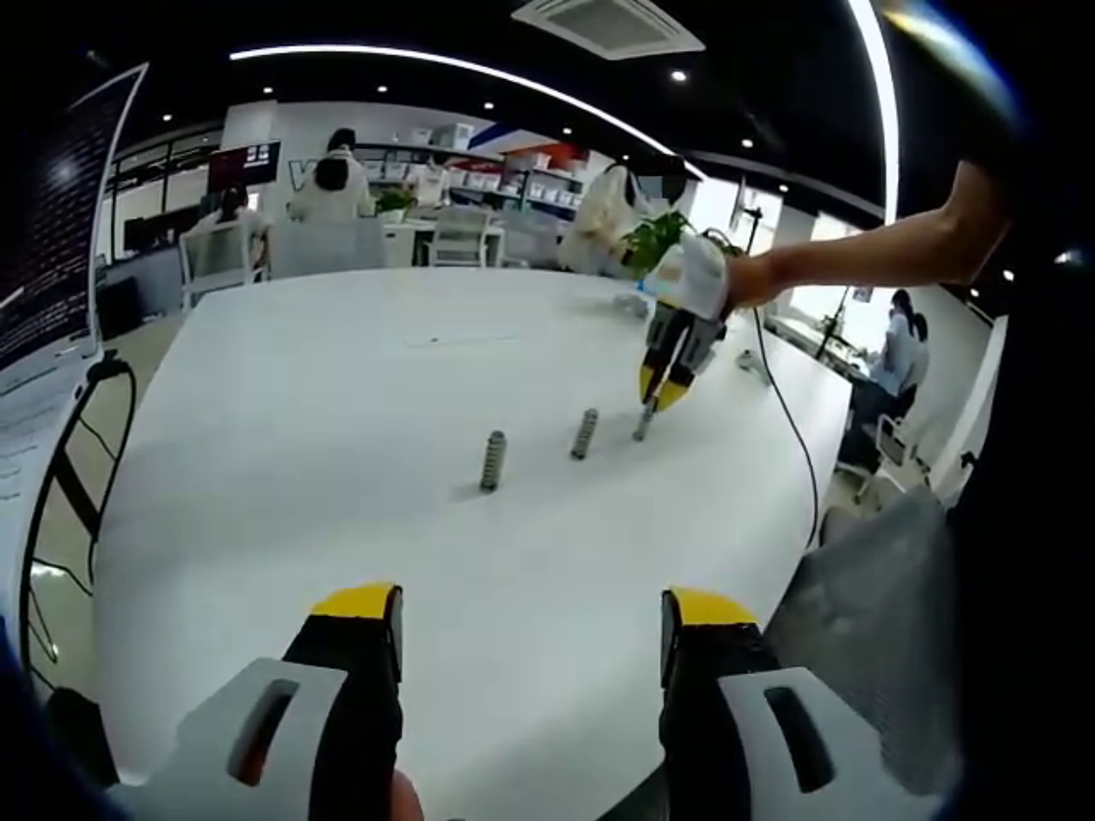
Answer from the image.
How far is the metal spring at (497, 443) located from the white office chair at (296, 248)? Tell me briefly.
108.4 cm
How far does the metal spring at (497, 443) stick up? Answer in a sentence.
It stands 5.6 cm high.
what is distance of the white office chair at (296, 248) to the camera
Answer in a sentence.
The white office chair at (296, 248) sits about 85.1 cm away.
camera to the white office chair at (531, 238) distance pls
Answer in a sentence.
It's roughly 282.1 cm from the lens.
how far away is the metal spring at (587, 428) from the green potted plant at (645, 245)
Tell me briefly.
Estimated: 70.1 cm.
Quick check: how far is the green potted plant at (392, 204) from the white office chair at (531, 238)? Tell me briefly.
140.7 cm
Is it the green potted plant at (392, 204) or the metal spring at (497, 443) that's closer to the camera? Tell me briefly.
the metal spring
